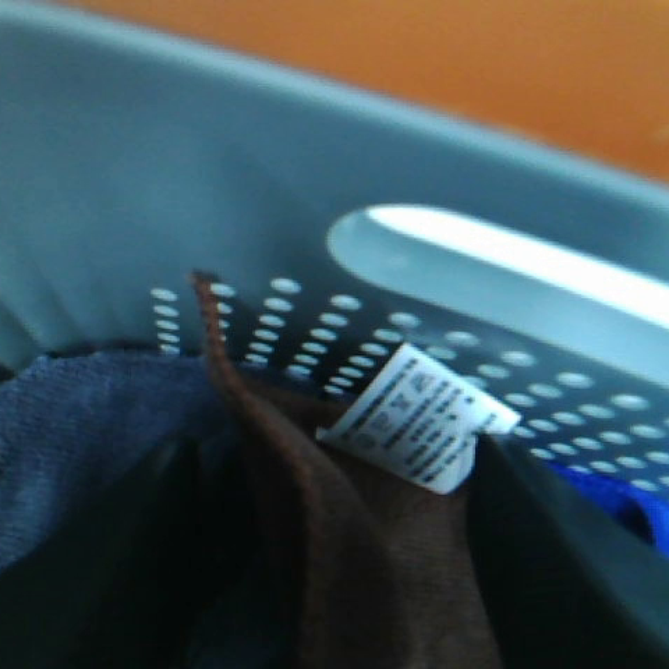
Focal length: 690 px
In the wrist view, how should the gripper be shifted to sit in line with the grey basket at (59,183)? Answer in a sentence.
That's 37mm to the left and 55mm up.
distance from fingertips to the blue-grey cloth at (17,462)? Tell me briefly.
My estimate: 63mm.
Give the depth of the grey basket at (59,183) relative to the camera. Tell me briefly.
Roughly 93mm from the viewpoint.
